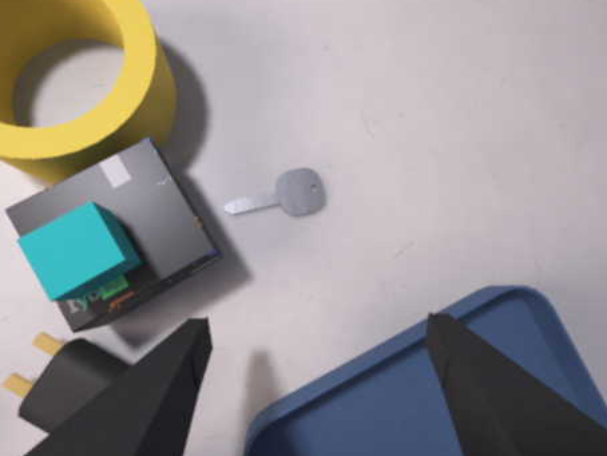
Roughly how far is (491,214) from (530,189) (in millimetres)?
33

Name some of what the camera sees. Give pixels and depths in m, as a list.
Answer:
- block (78, 252): 0.157 m
- box (142, 222): 0.184 m
- tray (407, 401): 0.221 m
- plug (64, 380): 0.184 m
- key (286, 194): 0.232 m

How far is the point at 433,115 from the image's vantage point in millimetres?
253

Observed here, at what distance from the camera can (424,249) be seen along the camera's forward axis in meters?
0.239

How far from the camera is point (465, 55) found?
26.3 cm

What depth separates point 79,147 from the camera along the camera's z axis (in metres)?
0.179

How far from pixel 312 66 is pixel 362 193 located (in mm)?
87

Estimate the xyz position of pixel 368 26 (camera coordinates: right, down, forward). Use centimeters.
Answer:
(4.2, -13.2, 25.8)

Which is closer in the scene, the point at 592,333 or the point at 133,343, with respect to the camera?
the point at 133,343

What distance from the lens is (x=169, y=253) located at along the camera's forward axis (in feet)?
0.600

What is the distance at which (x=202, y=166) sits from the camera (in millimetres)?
232

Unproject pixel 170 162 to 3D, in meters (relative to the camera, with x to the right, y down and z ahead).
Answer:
(-0.077, -0.038, 0.230)

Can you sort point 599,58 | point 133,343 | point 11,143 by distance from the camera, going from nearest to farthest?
point 11,143
point 133,343
point 599,58

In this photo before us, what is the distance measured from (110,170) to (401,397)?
19.3 cm

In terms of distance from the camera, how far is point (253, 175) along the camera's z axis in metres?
0.235

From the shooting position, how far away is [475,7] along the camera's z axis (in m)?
0.269

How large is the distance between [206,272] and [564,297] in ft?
0.718
